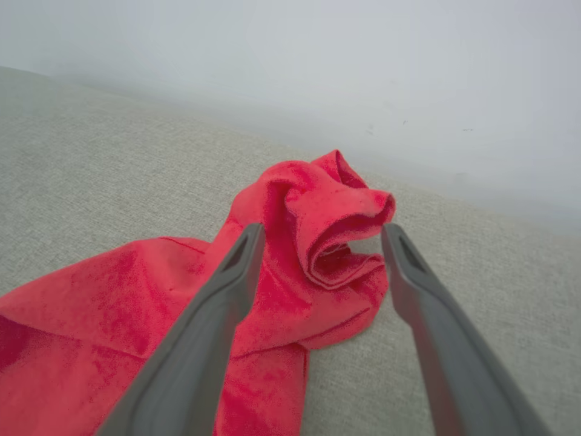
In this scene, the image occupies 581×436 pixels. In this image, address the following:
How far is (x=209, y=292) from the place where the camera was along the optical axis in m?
0.080

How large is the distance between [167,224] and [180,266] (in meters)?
0.046

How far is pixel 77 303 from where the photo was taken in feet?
0.527

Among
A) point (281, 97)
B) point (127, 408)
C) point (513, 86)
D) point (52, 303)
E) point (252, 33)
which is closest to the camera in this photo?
point (127, 408)

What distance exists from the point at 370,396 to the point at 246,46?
1.240ft

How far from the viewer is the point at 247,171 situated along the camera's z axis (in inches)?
10.19

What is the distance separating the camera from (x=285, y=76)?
366 millimetres

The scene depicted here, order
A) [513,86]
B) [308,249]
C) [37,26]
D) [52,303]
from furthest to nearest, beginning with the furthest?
[37,26]
[513,86]
[52,303]
[308,249]

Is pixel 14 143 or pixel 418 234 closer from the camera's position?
pixel 418 234

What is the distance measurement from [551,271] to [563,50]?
196 mm

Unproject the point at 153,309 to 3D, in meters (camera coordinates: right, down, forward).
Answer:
(-0.075, 0.050, 0.169)

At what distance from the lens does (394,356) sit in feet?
0.527

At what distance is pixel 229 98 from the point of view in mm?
428

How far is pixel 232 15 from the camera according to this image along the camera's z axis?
1.107ft

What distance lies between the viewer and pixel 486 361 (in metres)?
0.058

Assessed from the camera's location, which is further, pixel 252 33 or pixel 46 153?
pixel 252 33

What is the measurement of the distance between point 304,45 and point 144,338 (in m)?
0.320

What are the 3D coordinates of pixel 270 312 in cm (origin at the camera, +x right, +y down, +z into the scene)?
(-1.0, 4.8, 15.3)

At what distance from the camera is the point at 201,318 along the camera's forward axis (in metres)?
0.073

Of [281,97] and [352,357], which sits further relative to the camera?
[281,97]

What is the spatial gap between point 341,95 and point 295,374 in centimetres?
31.1

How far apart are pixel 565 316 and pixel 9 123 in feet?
1.641

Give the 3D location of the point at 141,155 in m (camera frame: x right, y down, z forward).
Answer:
(-0.128, -0.054, 0.267)
